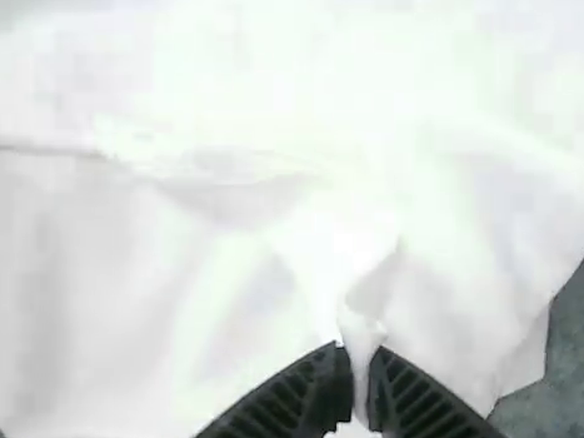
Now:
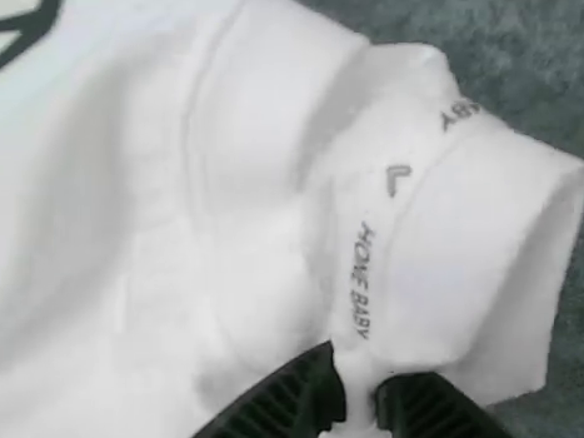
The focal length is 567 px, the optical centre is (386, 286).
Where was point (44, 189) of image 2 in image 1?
[180, 236]
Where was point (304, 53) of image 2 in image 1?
[365, 151]
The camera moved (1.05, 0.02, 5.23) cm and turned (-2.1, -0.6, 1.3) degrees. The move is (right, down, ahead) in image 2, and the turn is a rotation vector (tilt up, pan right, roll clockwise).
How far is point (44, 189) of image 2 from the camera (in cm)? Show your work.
In image 1: (180, 236)
Lens distortion: small
With the camera's turn undone = (180, 236) rotated by (2.1, 0.6, -1.3) degrees = (185, 220)
Parallax in x = 185 - 44 = 141 px
Pixels from centre = 185 - 386 = -201 px
Depth = (focal length * move right - pixels from centre * move ahead) / parallax = (567 * 1.05 - (-201) * 5.23) / 141 = (595.35 - (-1051.23)) / 141 = 1646.58 / 141 = 11.7 cm
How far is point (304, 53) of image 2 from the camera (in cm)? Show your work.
In image 1: (365, 151)
Lens distortion: small
With the camera's turn undone = (365, 151) rotated by (2.1, 0.6, -1.3) degrees = (367, 129)
Parallax in y = 129 - 53 = 76 px
Pixels from centre = 129 - 286 = -157 px
Depth = (focal length * move down - pixels from centre * move ahead) / parallax = (567 * 0.02 - (-157) * 5.23) / 76 = (11.34 - (-821.11)) / 76 = 832.45 / 76 = 11.0 cm
